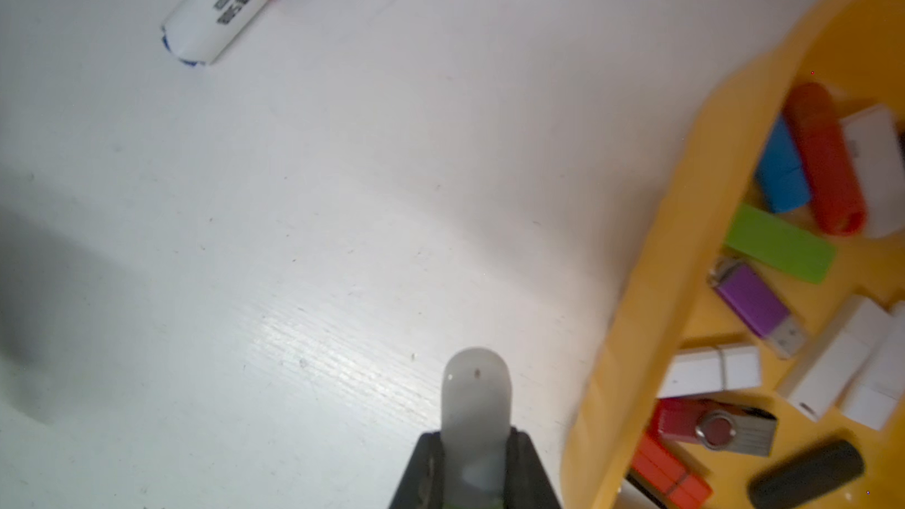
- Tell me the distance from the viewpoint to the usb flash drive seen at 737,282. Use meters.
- The depth is 0.162 meters.
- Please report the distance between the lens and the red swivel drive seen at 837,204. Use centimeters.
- 15.6 centimeters from the camera.
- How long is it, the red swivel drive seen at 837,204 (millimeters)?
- It comes to about 65 millimeters.
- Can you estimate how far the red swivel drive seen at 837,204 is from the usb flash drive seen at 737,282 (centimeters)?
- Roughly 4.9 centimeters.
